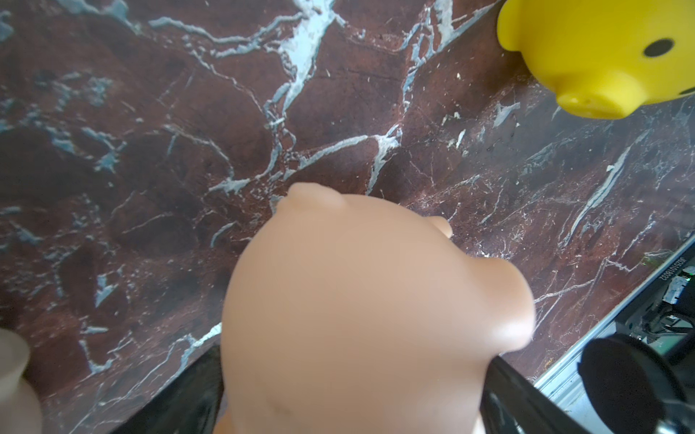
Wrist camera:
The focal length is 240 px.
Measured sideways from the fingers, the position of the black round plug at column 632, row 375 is 9.9 cm right.
